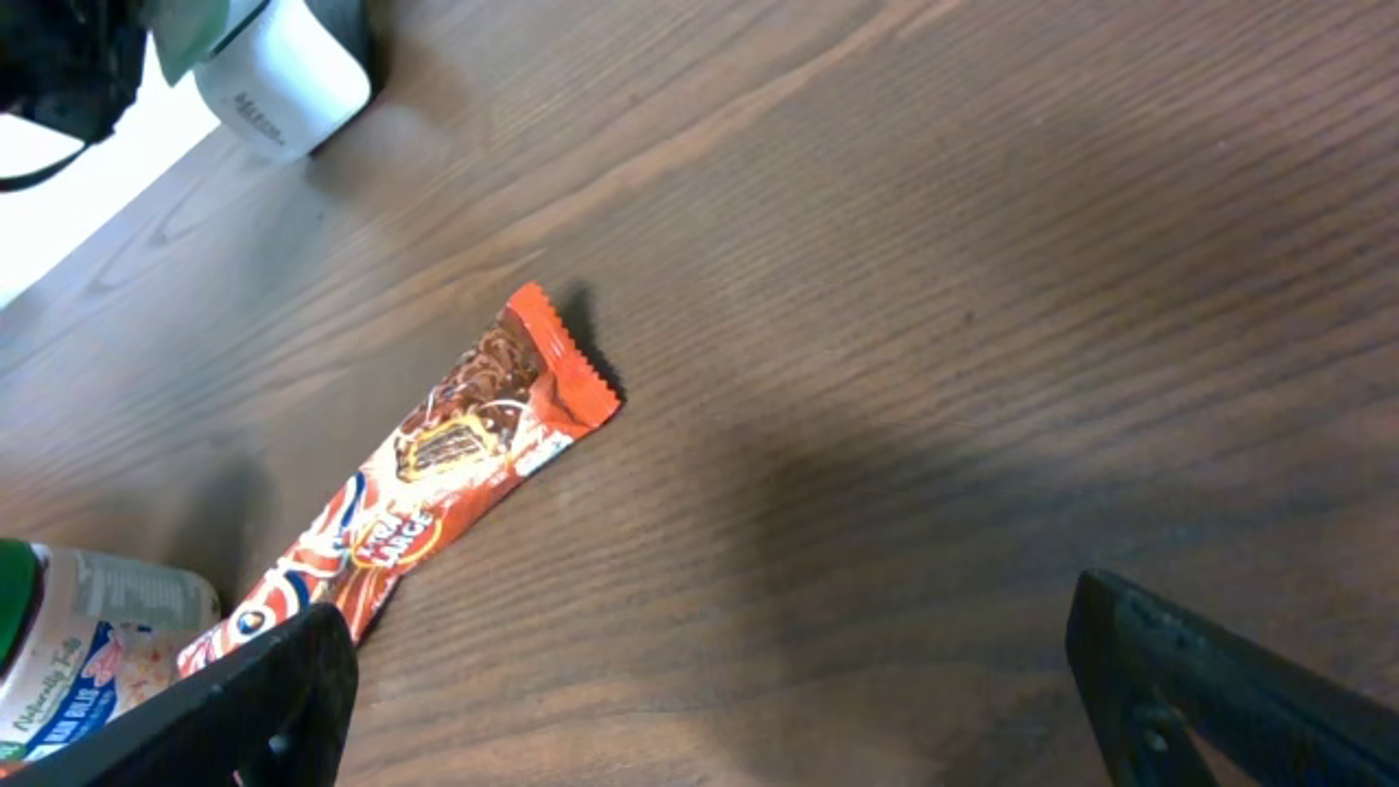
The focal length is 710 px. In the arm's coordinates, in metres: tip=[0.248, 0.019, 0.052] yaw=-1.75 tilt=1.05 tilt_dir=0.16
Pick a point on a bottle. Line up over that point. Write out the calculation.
Bottle: pixel (103, 613)
Where the gripper would land: (849, 702)
Error right in the image: about -0.241 m
Error up in the image: about 0.034 m
Image right, in the arm's axes = (cos(yaw), sin(yaw)) = (cos(-1.75), sin(-1.75)) = (-0.178, -0.984)
Image up, in the arm's axes = (-sin(yaw), cos(yaw)) = (0.984, -0.178)
Move = error right * image right + error up * image up = -0.241 * (-0.178, -0.984) + 0.034 * (0.984, -0.178) = (0.076, 0.231) m
New position = tip + move = (0.248, 0.019) + (0.076, 0.231) = (0.324, 0.250) m
Distance to move = sqrt(0.076^2 + 0.231^2) = 0.243 m
Lined up already (within 0.02 m)? 0.243 >= 0.02, so no
